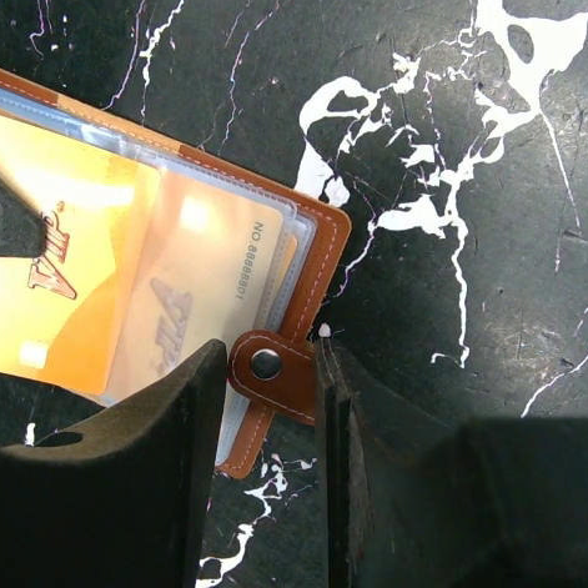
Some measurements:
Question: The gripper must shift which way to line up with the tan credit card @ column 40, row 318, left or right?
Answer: For the tan credit card @ column 40, row 318, it's left.

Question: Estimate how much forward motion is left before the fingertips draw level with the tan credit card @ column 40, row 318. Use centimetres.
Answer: Approximately 1.7 cm.

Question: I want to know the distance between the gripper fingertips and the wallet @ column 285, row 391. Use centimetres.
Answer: 1.6 cm away.

